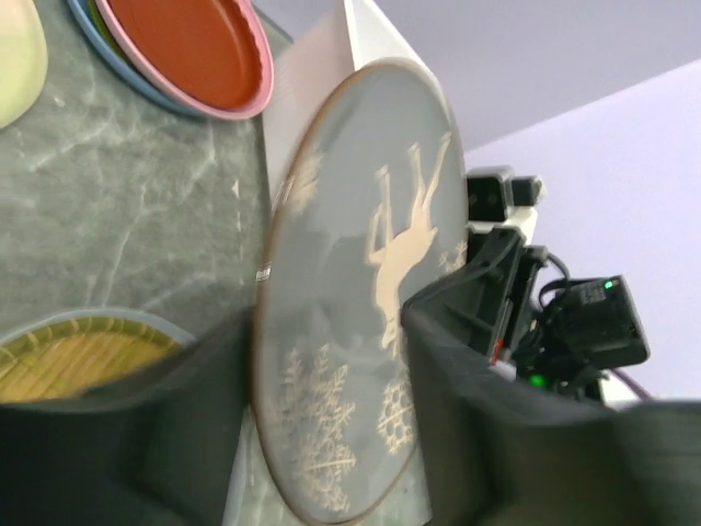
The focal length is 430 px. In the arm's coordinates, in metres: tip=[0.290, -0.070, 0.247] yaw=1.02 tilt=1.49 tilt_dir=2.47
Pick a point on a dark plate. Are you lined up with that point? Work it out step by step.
Dark plate: pixel (368, 221)
Going straight down, the gripper lands at: (305, 324)
Error right in the picture: about 0.024 m
Error up in the picture: about 0.056 m
Picture right, in the arm's axes = (cos(yaw), sin(yaw)) = (cos(1.02), sin(1.02)) = (0.523, 0.852)
Picture up, in the arm's axes = (-sin(yaw), cos(yaw)) = (-0.852, 0.523)
Move = error right * picture right + error up * picture up = 0.024 * (0.523, 0.852) + 0.056 * (-0.852, 0.523) = (-0.035, 0.050) m
Goal = tip + move = (0.290, -0.070) + (-0.035, 0.050) = (0.255, -0.020) m
Distance to move = sqrt((-0.035)^2 + 0.050^2) = 0.061 m
Lined up (within 0.02 m)? 0.061 >= 0.02, so no
